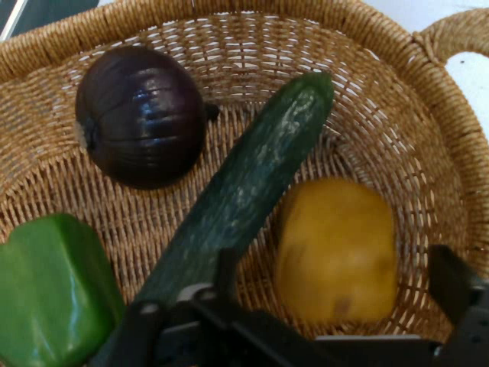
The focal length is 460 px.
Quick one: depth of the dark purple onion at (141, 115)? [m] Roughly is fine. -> 0.24 meters
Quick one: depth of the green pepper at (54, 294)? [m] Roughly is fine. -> 0.24 meters
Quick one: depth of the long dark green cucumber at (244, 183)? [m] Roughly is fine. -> 0.25 meters
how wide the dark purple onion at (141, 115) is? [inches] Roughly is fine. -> 3 inches
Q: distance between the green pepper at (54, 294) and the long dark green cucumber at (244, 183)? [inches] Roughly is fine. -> 4 inches
